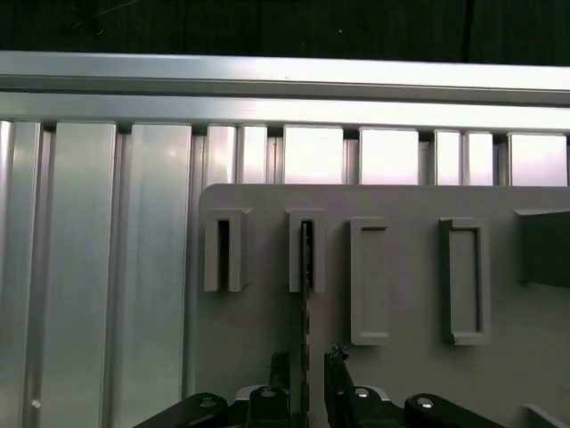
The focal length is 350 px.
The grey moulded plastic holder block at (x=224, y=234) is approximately 0.02 m in width.
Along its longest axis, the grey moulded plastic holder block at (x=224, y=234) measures 0.04 m.
